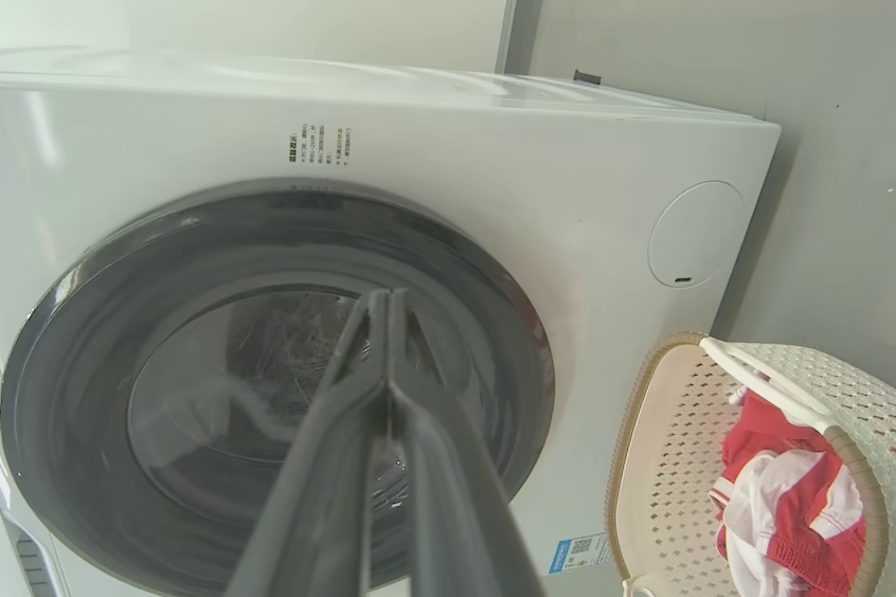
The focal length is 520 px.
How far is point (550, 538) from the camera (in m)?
0.67
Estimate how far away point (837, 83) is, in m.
0.45
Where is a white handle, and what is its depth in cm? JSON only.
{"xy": [805, 412], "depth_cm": 33.6}
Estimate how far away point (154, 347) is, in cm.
45.7
